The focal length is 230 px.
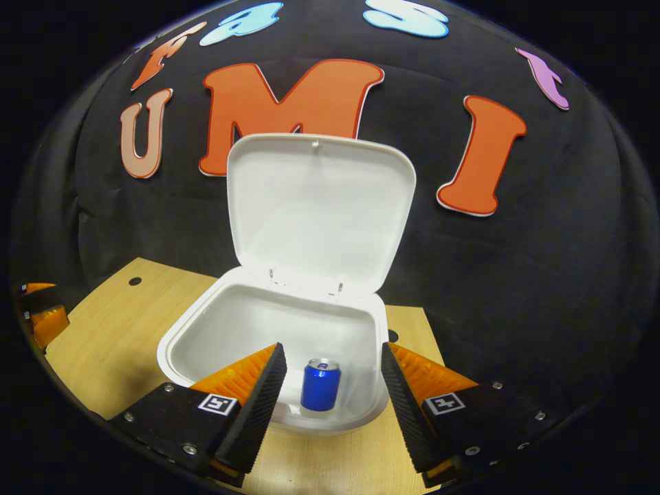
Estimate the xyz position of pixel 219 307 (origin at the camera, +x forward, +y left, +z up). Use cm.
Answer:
(22.6, 12.9, -7.9)

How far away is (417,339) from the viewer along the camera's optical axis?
0.488 meters

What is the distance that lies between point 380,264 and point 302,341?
0.586 ft

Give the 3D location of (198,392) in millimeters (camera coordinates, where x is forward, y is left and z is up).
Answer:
(64, 59, -73)

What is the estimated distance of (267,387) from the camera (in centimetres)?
9.3

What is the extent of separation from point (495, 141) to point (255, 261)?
1.571ft

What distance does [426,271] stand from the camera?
0.498 metres

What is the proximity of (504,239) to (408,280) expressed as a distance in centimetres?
27.5

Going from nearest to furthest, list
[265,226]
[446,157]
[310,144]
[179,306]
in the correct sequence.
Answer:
[310,144] → [265,226] → [446,157] → [179,306]

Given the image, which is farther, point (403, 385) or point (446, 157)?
point (446, 157)

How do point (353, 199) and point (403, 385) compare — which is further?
point (353, 199)

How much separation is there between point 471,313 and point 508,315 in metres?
0.123

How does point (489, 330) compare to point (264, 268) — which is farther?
point (489, 330)

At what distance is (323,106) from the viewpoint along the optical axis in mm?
297

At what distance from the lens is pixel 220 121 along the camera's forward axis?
32.9 centimetres

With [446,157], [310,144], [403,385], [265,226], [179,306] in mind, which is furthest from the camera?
[179,306]

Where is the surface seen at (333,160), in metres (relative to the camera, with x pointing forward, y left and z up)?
(0.183, -0.003, 0.088)

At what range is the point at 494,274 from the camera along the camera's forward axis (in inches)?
17.92

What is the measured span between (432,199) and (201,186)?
0.499 m

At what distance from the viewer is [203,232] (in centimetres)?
51.0

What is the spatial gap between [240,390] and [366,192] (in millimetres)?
195

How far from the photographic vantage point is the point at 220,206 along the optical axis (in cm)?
45.4

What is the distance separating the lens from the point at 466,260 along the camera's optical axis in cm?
45.7
